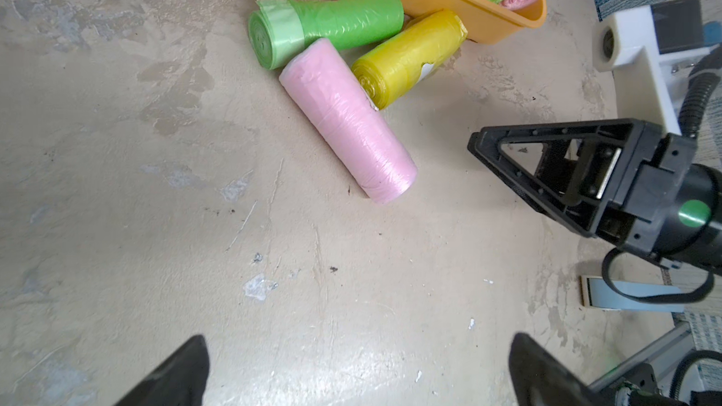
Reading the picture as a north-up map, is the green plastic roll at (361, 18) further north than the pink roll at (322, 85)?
Yes.
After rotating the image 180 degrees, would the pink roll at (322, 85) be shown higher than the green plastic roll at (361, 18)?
Yes.
